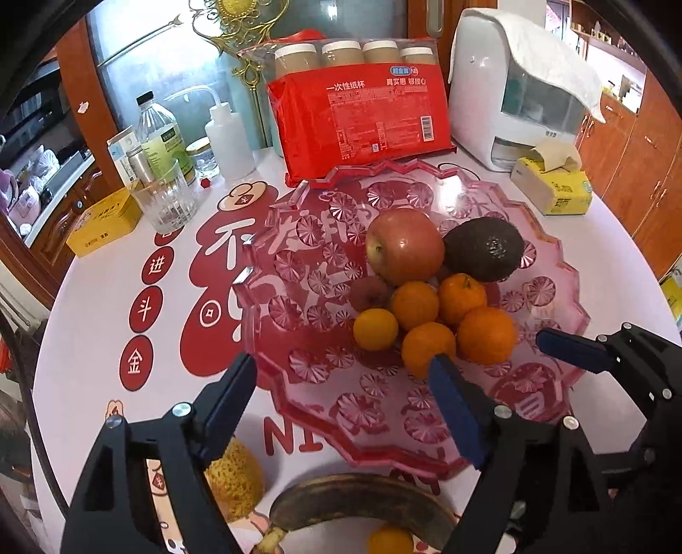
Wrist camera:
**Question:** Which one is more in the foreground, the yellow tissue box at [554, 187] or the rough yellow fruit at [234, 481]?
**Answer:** The rough yellow fruit

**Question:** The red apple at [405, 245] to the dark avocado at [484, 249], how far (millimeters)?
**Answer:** 66 millimeters

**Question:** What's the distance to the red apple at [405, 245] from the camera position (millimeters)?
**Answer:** 199 millimeters

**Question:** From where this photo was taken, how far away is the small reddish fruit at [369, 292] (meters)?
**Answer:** 0.205 meters

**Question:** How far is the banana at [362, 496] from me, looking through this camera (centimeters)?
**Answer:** 12.2 centimeters

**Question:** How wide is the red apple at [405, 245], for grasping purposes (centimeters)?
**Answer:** 6.6 centimeters

